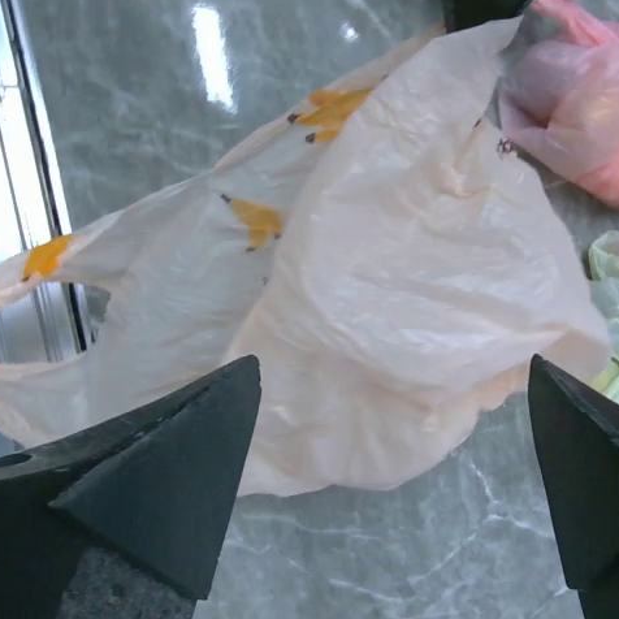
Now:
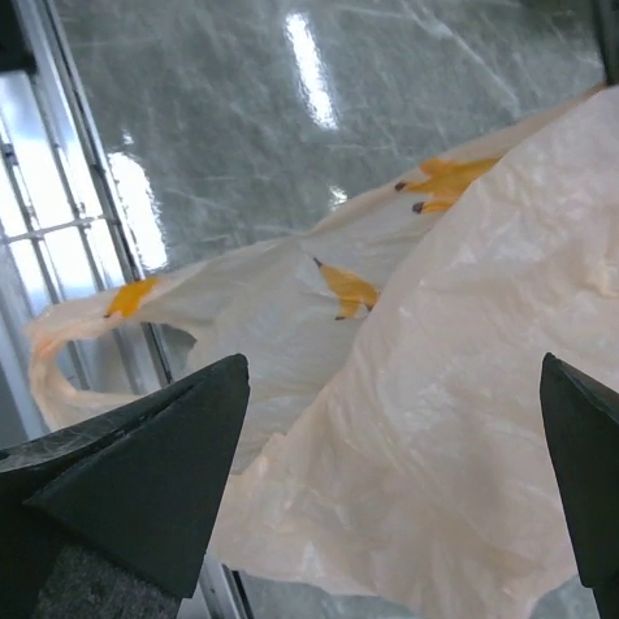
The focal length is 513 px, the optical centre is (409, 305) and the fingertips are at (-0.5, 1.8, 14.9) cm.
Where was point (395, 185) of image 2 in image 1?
[289, 116]
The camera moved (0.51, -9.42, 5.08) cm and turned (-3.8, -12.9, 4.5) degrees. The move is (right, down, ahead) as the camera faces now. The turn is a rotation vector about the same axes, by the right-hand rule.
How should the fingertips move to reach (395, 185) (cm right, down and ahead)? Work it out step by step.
In image 1: (289, 116)
Lens distortion: small
Corrected for the turn = (289, 116) rotated by (3.8, 12.9, -4.5) degrees = (389, 88)
Disparity in y = 88 - 185 = -97 px
Pixels from centre = 88 - 305 = -217 px
Depth = (focal length * move down - pixels from centre * move ahead) / disparity = (513 * (-9.42) - (-217) * 5.08) / (-97) = (-4832.46 - (-1102.36)) / (-97) = -3730.1 / (-97) = 38.5 cm
Right of the camera = (x - centre x) * depth / focal length = (395 - 409) * 38.5 / 513 = -1.1 cm
Down from the camera = (y - centre y) * depth / focal length = (185 - 305) * 38.5 / 513 = -9.0 cm
From the fingertips = (right, down, depth) - fingertips = (-1.1, -9.0, 38.5) - (-0.5, 1.8, 14.9) = (-0.6, -10.8, 23.6) cm
Is that point where the fingertips would close? no
